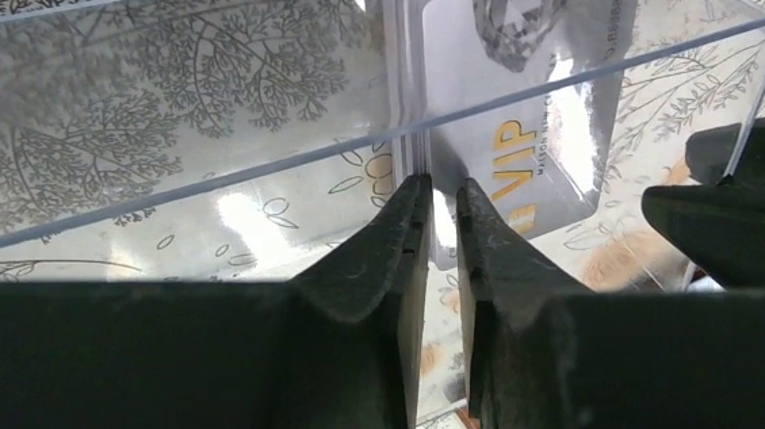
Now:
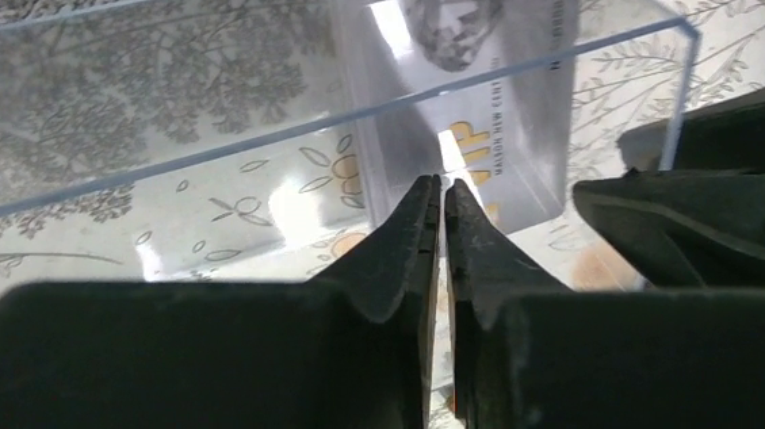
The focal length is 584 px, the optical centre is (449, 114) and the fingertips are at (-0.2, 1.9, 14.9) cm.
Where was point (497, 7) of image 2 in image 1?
[560, 3]
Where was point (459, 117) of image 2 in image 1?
[511, 115]
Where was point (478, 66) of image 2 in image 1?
[536, 64]
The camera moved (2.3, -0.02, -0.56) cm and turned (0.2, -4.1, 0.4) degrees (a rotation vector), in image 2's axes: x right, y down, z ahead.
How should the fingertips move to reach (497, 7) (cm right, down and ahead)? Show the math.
Same point in image 1: (560, 3)
Lens distortion: small
Corrected for the turn = (560, 3) rotated by (-0.2, 4.1, -0.4) degrees = (603, 2)
Disparity in x = 603 - 497 = 106 px
Pixels from centre = 603 - 449 = 154 px
Depth = (focal length * move right - pixels from centre * move ahead) / disparity = (584 * 2.3 - 154 * (-0.56)) / 106 = (1343.2 - (-86.24)) / 106 = 1429.44 / 106 = 13.5 cm
Right of the camera = (x - centre x) * depth / focal length = (497 - 449) * 13.5 / 584 = 1.1 cm
Down from the camera = (y - centre y) * depth / focal length = (7 - 114) * 13.5 / 584 = -2.5 cm
From the fingertips = (right, down, depth) - fingertips = (1.1, -2.5, 13.5) - (-0.2, 1.9, 14.9) = (1.3, -4.4, -1.4) cm
Would closing now pinch that exact spot? no
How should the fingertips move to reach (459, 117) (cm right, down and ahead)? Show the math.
Same point in image 1: (511, 115)
Lens distortion: small
Corrected for the turn = (511, 115) rotated by (-0.2, 4.1, -0.4) degrees = (554, 116)
Disparity in x = 554 - 459 = 95 px
Pixels from centre = 554 - 449 = 105 px
Depth = (focal length * move right - pixels from centre * move ahead) / disparity = (584 * 2.3 - 105 * (-0.56)) / 95 = (1343.2 - (-58.8)) / 95 = 1402 / 95 = 14.8 cm
Right of the camera = (x - centre x) * depth / focal length = (459 - 449) * 14.8 / 584 = 0.3 cm
Down from the camera = (y - centre y) * depth / focal length = (117 - 114) * 14.8 / 584 = 0.1 cm
From the fingertips = (right, down, depth) - fingertips = (0.3, 0.1, 14.8) - (-0.2, 1.9, 14.9) = (0.5, -1.8, -0.1) cm
Would closing now pinch that exact spot? maybe
